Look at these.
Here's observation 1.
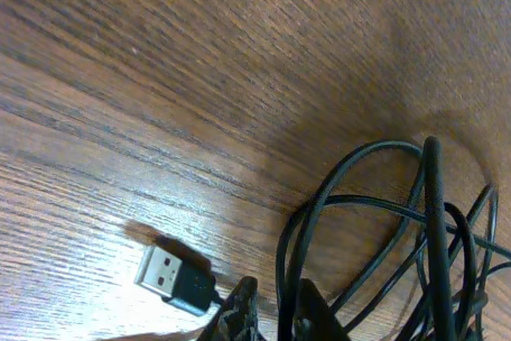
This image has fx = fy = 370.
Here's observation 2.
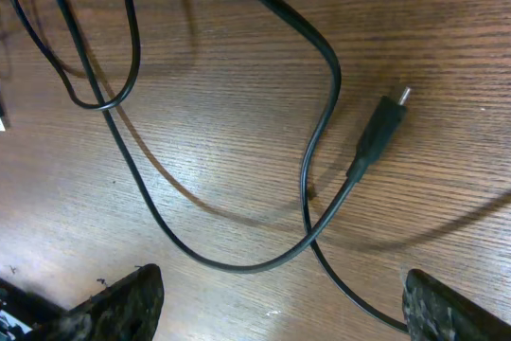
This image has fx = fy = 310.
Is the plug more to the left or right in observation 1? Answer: left
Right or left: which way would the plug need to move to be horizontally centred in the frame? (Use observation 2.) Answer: left
